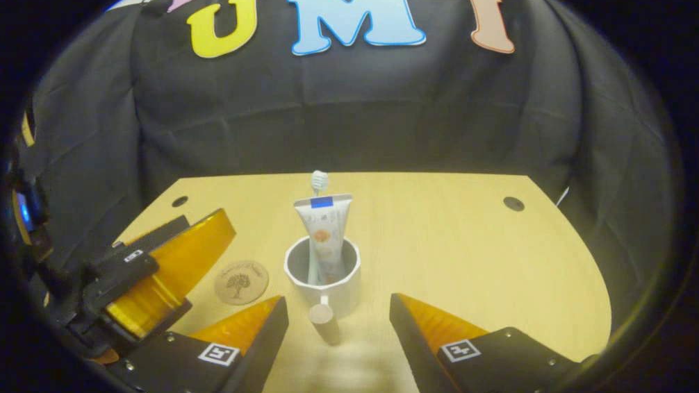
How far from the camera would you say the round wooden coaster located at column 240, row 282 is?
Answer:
0.272 m
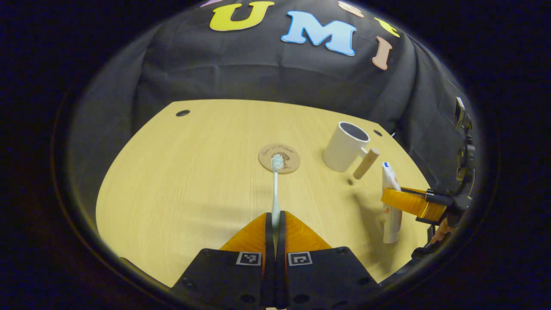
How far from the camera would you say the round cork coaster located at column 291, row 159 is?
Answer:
0.308 m
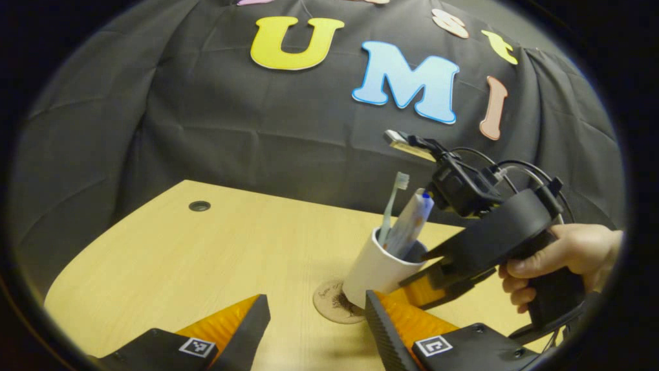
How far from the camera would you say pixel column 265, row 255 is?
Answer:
0.316 m
